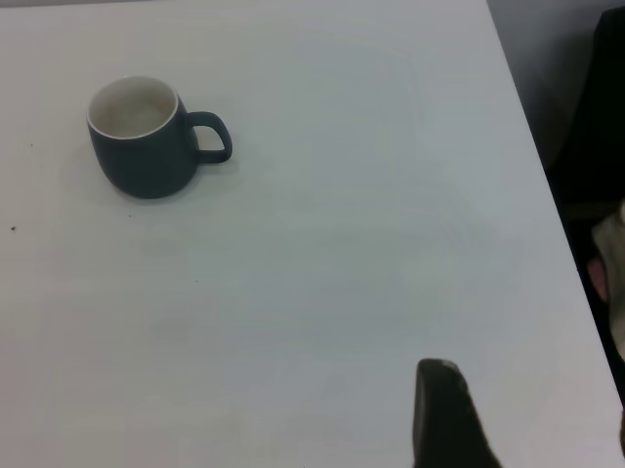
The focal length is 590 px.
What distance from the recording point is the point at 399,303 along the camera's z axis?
20.35 inches

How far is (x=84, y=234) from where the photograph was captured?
558mm

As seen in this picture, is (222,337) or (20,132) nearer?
(222,337)

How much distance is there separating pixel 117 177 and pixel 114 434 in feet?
0.748

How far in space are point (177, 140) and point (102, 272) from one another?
0.137m

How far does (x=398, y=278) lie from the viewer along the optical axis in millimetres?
529

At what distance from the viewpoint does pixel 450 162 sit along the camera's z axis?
1.961ft

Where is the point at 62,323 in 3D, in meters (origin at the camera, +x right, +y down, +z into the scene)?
(-0.208, 0.072, 0.511)

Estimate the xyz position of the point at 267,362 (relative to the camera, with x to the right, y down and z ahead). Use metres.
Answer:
(-0.033, 0.102, 0.490)

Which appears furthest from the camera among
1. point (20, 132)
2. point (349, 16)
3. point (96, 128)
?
point (349, 16)

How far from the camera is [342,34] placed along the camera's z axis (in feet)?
2.292

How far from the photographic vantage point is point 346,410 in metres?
0.468

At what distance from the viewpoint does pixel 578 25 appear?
859mm

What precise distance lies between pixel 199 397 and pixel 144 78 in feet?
0.959

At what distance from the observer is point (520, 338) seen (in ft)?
1.636

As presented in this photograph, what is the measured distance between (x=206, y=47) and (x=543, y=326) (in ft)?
1.543

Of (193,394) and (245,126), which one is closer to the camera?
(193,394)

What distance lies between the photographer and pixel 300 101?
64.4cm

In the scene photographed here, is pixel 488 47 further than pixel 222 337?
Yes

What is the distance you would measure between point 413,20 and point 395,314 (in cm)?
38.4

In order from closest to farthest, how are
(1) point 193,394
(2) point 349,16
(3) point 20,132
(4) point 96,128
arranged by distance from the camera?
(1) point 193,394 < (4) point 96,128 < (3) point 20,132 < (2) point 349,16

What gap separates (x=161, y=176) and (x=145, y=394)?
198 millimetres

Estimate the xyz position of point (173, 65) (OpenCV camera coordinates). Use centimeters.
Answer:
(-15.1, -19.6, 67.4)
